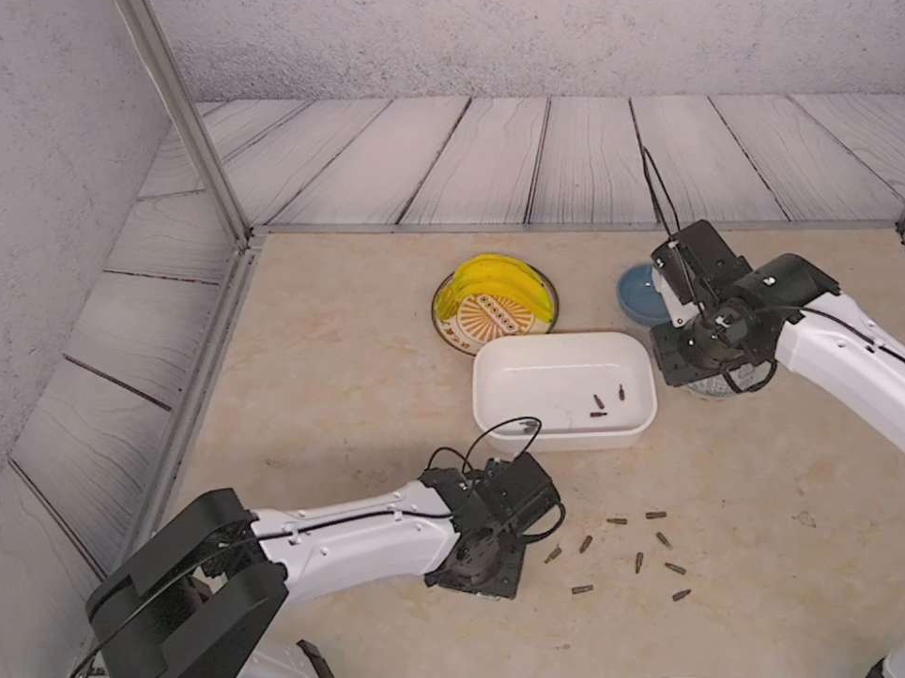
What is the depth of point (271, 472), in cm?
95.4
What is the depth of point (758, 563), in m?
0.867
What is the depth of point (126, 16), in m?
0.935
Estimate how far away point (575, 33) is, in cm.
100.2
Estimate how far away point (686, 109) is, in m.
1.096
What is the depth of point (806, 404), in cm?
100.6
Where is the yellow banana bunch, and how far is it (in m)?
(486, 274), 1.093 m
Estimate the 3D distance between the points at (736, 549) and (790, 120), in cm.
64.8
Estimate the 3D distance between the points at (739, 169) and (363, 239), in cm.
65.2
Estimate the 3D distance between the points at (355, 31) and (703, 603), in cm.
87.3
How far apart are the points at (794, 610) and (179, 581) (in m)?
0.674
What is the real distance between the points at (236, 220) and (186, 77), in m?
0.273
